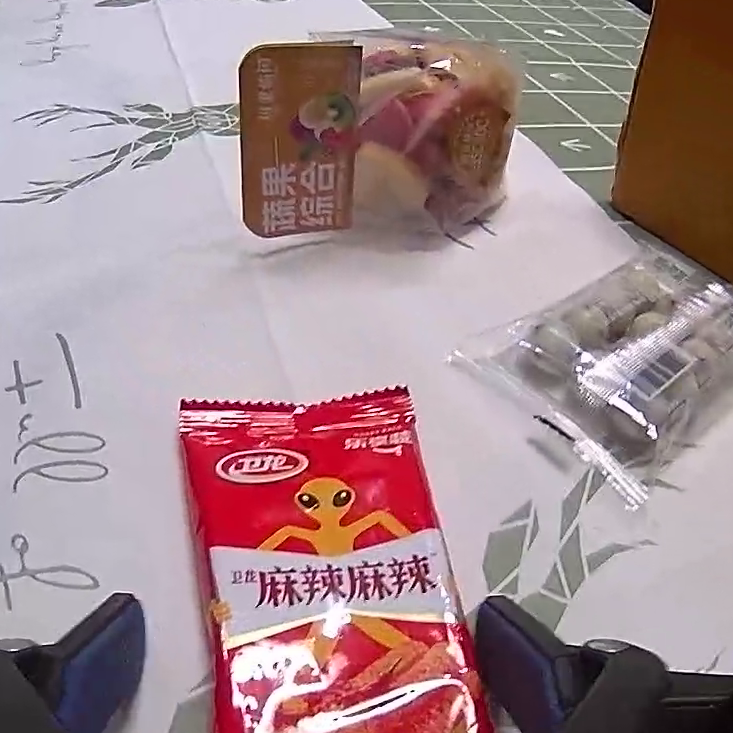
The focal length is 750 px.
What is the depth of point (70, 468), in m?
0.195
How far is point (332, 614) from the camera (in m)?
0.155
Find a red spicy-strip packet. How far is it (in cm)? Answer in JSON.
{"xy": [350, 705], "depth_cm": 13.8}
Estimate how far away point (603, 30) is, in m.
0.500
